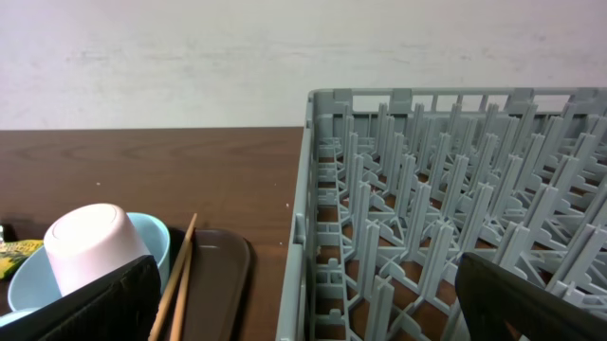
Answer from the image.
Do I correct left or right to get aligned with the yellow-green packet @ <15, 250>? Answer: left
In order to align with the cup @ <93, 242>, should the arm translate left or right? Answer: left
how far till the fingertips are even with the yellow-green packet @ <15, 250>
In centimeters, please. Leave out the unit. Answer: 18.0
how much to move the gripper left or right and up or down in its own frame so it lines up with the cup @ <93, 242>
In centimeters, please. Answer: left: 15.6, down: 7.4
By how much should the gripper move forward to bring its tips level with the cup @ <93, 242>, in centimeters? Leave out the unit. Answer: 11.2
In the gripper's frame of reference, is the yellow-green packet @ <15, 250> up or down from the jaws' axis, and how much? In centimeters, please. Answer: down: 13.8
